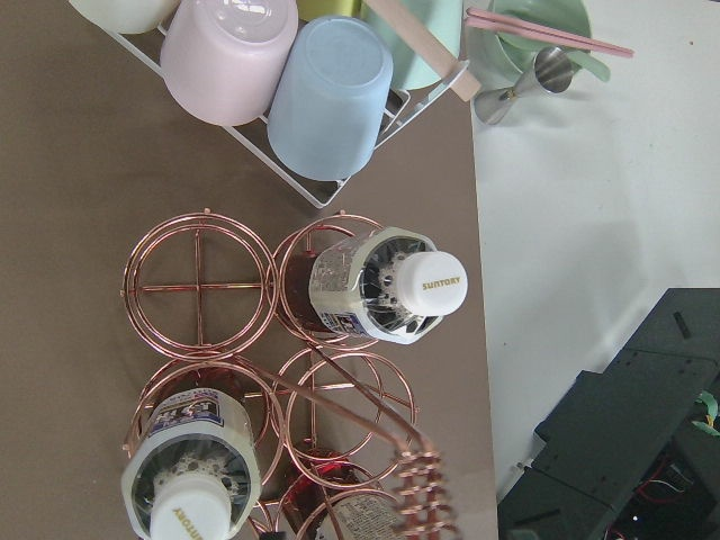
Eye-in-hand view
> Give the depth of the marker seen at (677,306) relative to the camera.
No marker in this image
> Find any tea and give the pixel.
(387,286)
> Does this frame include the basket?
Yes
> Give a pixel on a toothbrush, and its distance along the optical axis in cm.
Can't see any toothbrush
